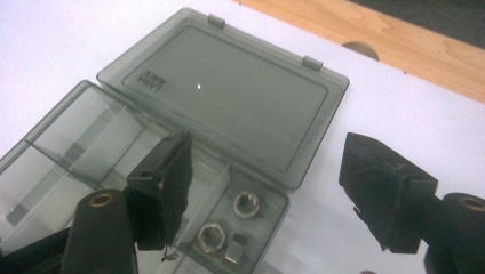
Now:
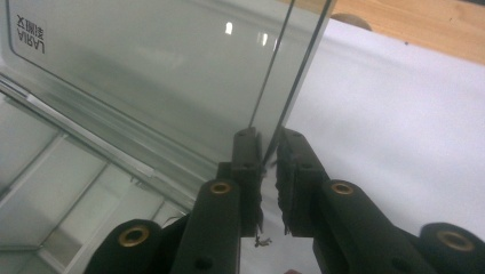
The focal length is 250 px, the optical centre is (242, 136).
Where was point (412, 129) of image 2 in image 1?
[405, 140]
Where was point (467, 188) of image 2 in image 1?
[440, 183]
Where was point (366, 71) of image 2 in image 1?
[374, 94]
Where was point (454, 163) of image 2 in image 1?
[433, 166]
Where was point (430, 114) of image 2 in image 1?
[419, 129]
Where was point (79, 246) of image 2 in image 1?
hidden
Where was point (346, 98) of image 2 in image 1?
[358, 115]
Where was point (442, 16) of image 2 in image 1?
[433, 49]
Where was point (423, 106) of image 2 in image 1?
[415, 123]
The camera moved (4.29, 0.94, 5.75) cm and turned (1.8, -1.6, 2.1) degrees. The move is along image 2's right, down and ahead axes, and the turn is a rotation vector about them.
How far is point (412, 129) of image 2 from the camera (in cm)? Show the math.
Same point in image 1: (405, 140)
Lens distortion: small
With the camera's turn undone = (405, 140) rotated by (-1.8, 1.6, -2.1) degrees = (415, 142)
Disparity in y = 142 - 129 = 13 px
Pixels from centre = 142 - 136 = 6 px
Depth = (focal length * move down - pixels from centre * move ahead) / disparity = (250 * 0.94 - 6 * 5.75) / 13 = (235 - 34.5) / 13 = 200.5 / 13 = 15.4 cm
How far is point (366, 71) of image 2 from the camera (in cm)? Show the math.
Same point in image 1: (374, 94)
Lens distortion: small
With the camera's turn undone = (374, 94) rotated by (-1.8, 1.6, -2.1) degrees = (381, 96)
Disparity in y = 96 - 71 = 25 px
Pixels from centre = 96 - 136 = -40 px
Depth = (focal length * move down - pixels from centre * move ahead) / disparity = (250 * 0.94 - (-40) * 5.75) / 25 = (235 - (-230)) / 25 = 465 / 25 = 18.6 cm
